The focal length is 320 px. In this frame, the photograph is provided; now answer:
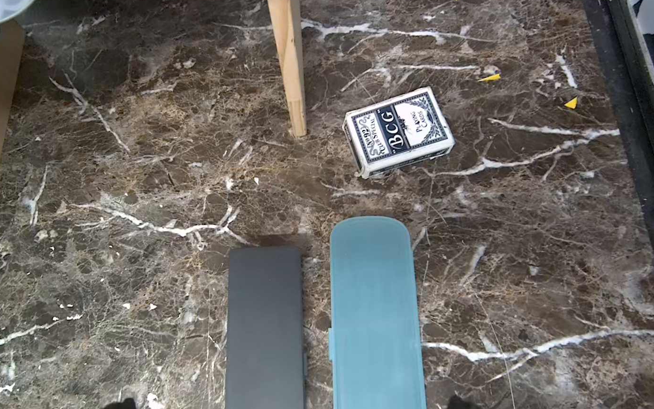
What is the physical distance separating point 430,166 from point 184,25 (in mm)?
349

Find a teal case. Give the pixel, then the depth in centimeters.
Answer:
[374,358], 27.2 centimeters

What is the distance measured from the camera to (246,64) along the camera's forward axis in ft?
1.283

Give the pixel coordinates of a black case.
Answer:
[264,375]

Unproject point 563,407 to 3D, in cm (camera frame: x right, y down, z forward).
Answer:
(19.1, 15.6, 27.6)

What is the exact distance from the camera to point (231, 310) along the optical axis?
0.908ft

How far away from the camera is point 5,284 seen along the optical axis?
0.304 m

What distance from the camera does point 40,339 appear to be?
0.938 ft

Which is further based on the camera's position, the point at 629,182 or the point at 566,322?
the point at 629,182

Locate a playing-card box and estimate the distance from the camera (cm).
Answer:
(400, 132), 33.7 cm

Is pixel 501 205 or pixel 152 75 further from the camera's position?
pixel 152 75

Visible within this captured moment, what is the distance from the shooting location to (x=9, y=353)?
28.1cm

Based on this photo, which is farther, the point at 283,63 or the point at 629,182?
the point at 629,182

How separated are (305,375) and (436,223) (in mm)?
182

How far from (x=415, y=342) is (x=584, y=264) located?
168mm

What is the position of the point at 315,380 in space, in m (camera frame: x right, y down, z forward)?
(-0.012, 0.150, 0.281)

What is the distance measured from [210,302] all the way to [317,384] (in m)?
0.125

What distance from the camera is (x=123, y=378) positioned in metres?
0.276

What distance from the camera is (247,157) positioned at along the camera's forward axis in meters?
0.352

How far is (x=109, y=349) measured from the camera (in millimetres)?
283
